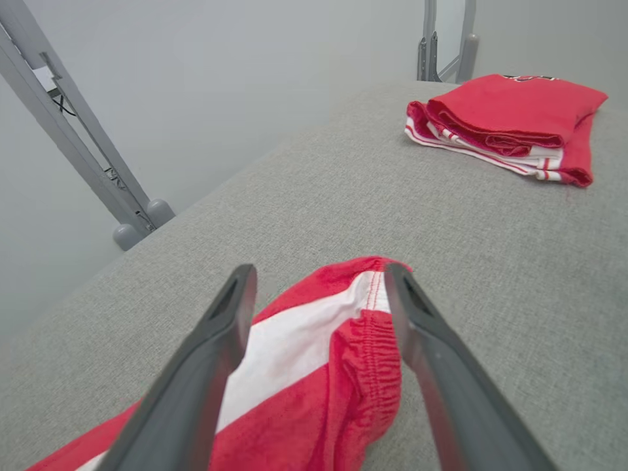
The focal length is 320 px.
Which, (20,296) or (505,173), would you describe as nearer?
(505,173)

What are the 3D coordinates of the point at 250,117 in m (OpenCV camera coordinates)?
(-0.133, -0.250, 0.697)

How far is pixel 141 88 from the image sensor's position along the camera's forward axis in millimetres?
531

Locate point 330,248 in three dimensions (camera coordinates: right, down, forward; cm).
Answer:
(1.4, 1.0, 25.5)

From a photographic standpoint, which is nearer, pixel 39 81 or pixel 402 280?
pixel 402 280

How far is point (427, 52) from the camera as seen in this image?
1063mm

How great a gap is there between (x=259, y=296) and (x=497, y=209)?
0.202 m

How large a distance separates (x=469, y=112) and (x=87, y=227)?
578 millimetres

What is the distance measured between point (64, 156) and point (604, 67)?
3.952 ft

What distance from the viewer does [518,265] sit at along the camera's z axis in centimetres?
21.4

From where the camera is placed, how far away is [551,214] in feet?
0.800

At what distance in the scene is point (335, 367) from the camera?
14.2 cm

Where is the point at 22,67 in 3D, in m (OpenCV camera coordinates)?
(-0.375, -0.217, 0.419)

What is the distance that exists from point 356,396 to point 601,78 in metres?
1.108

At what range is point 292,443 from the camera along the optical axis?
0.418ft

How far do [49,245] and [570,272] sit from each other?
2.142 ft

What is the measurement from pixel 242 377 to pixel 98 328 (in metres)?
0.183

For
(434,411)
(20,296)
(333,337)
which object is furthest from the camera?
(20,296)

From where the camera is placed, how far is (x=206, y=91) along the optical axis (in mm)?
608

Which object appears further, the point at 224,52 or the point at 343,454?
the point at 224,52

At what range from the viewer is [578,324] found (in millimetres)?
181

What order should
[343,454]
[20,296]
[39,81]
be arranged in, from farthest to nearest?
[20,296], [39,81], [343,454]

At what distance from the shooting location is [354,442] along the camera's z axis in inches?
5.12
